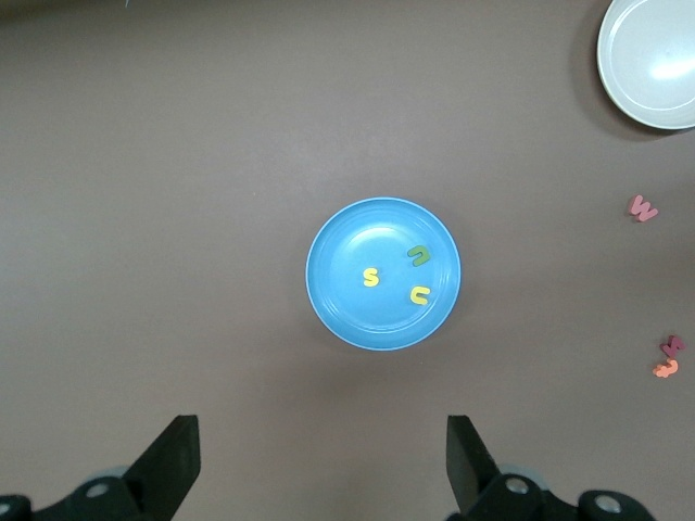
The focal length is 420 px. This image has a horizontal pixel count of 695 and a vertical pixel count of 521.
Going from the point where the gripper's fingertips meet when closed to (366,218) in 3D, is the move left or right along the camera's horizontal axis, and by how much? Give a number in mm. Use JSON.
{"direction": "right", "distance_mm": 30}

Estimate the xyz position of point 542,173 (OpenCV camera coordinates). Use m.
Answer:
(0.249, -0.120, 0.544)

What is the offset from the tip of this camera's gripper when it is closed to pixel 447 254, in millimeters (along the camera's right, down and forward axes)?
(134, -76, 375)

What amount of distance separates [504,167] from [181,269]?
446mm

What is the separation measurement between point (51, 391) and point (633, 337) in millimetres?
805

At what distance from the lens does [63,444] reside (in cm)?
59.0

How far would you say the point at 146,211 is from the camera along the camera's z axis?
0.555m

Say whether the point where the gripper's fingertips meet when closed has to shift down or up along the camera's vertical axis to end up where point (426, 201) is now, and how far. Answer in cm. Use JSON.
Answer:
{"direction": "up", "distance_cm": 14.6}

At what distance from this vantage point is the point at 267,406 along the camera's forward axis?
581mm

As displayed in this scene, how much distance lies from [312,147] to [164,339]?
12.89 inches

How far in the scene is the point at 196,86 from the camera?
53.7 cm

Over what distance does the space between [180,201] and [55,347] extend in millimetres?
271

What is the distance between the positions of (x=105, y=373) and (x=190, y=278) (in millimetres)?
183

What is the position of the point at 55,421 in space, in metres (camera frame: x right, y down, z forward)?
(-0.415, 0.220, 0.587)

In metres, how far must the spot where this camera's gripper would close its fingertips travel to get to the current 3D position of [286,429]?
0.458

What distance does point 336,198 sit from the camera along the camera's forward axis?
55.0 cm

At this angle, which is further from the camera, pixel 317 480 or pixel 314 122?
pixel 317 480

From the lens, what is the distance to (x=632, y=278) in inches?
21.92

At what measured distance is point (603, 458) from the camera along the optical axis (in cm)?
58.3

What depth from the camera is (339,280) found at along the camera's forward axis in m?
0.554

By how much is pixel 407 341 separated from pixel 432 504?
0.815 feet

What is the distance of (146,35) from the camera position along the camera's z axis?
53.2cm

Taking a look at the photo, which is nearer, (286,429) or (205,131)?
(205,131)

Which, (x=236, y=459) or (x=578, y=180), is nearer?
(x=578, y=180)

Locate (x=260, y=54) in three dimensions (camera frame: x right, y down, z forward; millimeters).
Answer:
(-116, -268, 532)
